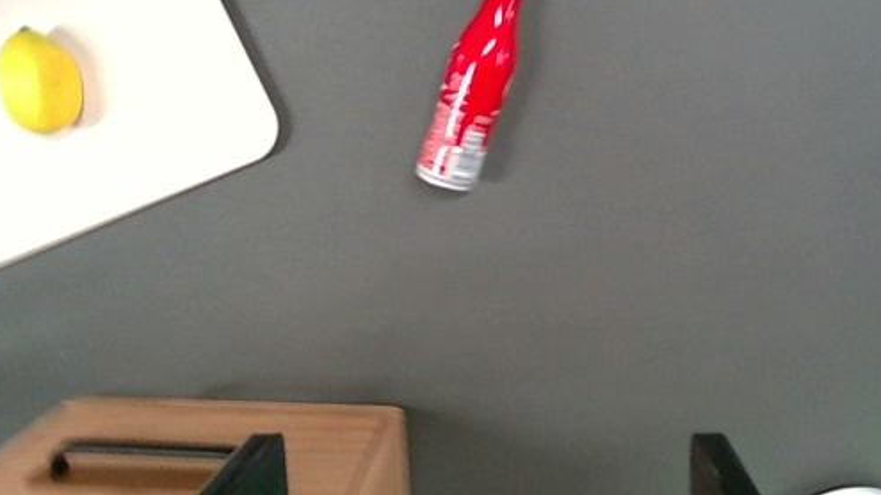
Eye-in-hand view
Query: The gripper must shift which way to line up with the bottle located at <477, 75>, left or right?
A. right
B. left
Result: B
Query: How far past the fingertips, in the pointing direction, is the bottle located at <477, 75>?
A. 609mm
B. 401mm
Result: B
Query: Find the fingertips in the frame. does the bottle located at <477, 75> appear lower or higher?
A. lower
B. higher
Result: B
